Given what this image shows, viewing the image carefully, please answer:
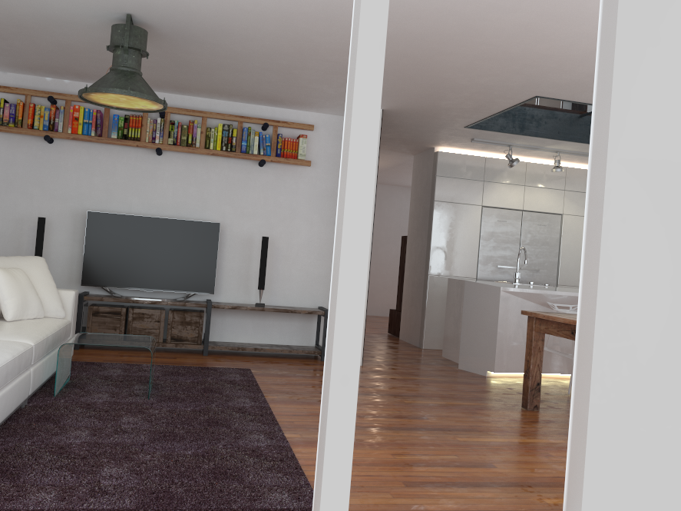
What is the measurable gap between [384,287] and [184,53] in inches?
327

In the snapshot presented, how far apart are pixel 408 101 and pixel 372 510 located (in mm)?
4273

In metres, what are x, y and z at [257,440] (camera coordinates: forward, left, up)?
(3.60, 0.44, -0.97)

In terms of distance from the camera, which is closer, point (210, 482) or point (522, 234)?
point (210, 482)

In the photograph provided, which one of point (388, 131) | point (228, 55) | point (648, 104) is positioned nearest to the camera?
point (648, 104)

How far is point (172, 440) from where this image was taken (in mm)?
3486

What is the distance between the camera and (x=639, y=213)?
223 cm

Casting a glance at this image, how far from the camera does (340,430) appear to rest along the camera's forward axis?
6.62ft

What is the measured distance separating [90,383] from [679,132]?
3964 mm

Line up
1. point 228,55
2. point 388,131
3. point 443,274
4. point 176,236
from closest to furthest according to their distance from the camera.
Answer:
point 228,55
point 176,236
point 388,131
point 443,274

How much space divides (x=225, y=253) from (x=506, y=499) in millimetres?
4389

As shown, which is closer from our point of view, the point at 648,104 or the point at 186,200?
the point at 648,104

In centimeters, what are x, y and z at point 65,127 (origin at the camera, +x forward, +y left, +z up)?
(638, 257, 120)

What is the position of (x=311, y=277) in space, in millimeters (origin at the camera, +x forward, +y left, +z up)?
(7052, 301, -230)

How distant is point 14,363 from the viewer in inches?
138

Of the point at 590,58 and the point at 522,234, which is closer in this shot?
the point at 590,58

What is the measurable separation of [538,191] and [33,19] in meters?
6.16

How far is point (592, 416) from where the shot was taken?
2198 mm

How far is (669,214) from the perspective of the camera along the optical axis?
226 cm

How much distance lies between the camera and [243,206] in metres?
6.89

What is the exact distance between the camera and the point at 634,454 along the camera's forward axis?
224 cm

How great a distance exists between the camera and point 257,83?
6024mm

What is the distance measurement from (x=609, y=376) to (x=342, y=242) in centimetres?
99
